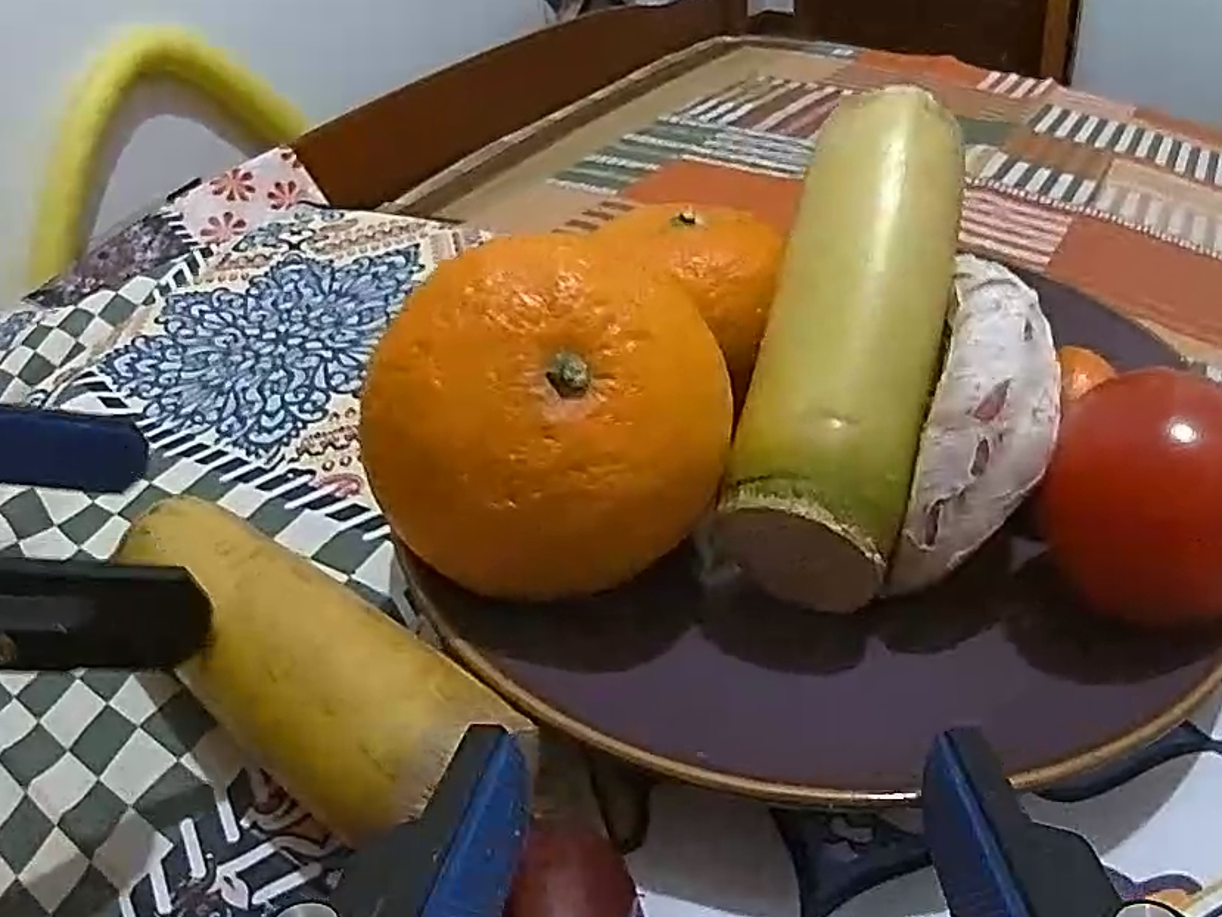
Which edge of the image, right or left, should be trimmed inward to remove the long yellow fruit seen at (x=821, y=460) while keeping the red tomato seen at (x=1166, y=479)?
left

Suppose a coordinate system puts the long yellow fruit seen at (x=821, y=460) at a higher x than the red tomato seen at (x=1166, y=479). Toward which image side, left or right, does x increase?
left

